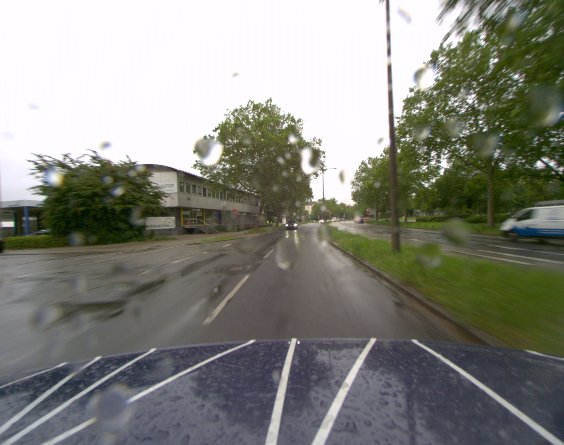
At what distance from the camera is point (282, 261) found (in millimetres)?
9437

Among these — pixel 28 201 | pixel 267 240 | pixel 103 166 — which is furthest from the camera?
pixel 28 201

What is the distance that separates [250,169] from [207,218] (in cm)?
1364

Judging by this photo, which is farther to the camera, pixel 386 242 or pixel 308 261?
pixel 386 242

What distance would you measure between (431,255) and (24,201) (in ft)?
139

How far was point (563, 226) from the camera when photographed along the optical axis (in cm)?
998

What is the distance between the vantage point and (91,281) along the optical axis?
7266 mm

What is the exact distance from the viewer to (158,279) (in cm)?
736

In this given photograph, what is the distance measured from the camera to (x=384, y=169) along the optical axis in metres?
39.3

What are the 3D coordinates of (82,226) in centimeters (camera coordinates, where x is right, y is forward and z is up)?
(-1686, 2093, -32)

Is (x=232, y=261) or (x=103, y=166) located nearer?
(x=232, y=261)

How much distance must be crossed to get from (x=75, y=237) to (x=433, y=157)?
1283 inches

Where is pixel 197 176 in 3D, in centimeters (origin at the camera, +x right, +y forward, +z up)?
(-1211, 3473, 673)

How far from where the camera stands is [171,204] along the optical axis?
32203mm

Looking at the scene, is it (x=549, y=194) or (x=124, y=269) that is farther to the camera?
(x=549, y=194)

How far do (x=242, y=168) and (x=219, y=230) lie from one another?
1506cm

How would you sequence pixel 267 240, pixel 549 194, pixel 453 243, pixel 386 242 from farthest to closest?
pixel 549 194 → pixel 267 240 → pixel 453 243 → pixel 386 242

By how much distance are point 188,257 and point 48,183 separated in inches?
753

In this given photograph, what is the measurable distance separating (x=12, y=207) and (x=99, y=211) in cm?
2080

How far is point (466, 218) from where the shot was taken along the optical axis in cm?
3501

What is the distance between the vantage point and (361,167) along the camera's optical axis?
218 ft

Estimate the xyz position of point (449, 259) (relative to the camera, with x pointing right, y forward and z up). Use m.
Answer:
(5.13, 6.89, -1.14)

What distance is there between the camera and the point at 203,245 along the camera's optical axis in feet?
60.5
